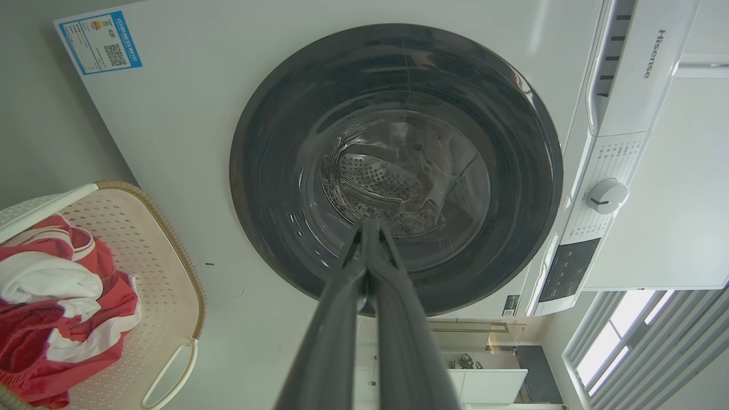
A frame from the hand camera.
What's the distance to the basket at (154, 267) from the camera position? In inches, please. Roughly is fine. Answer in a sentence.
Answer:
Looking through the camera, the basket at (154, 267) is about 17 inches away.
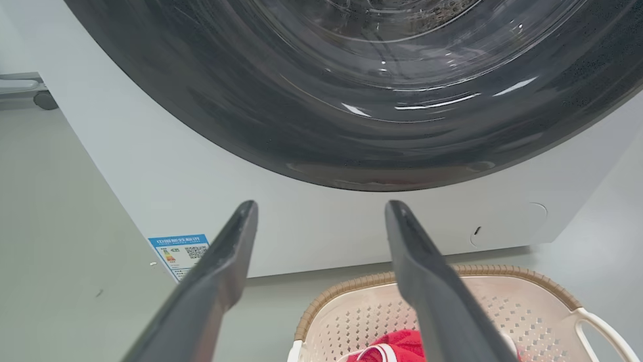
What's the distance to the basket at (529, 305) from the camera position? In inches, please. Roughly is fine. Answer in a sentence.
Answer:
Looking through the camera, the basket at (529, 305) is about 13 inches away.
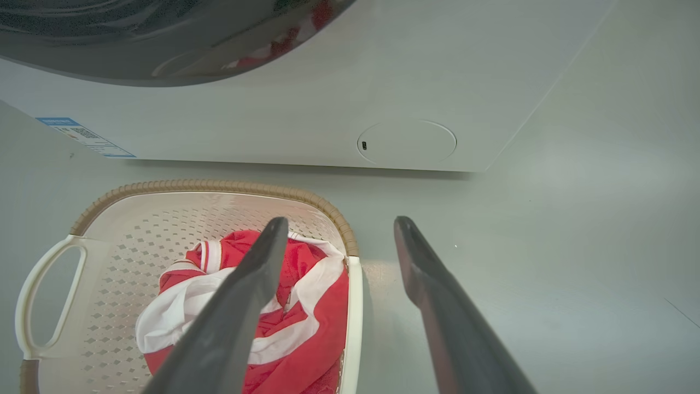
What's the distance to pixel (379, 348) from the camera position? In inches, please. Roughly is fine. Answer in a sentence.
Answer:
Looking through the camera, pixel (379, 348) is about 12 inches away.
